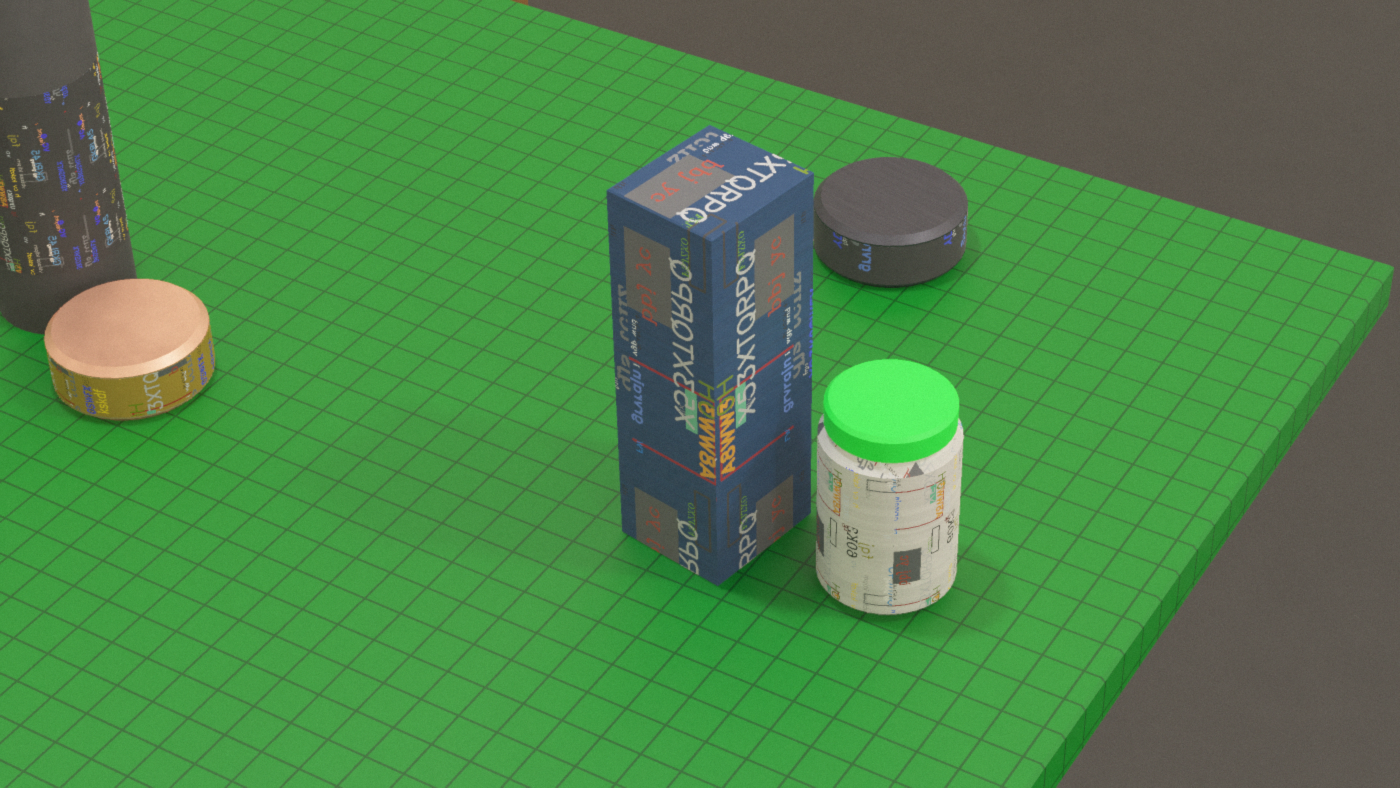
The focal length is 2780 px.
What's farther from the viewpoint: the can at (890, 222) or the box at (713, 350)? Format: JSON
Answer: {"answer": "can"}
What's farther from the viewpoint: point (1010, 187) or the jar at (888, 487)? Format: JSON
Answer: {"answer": "point (1010, 187)"}
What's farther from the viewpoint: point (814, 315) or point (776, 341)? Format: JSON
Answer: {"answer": "point (814, 315)"}
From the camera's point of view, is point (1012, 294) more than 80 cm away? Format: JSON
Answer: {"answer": true}
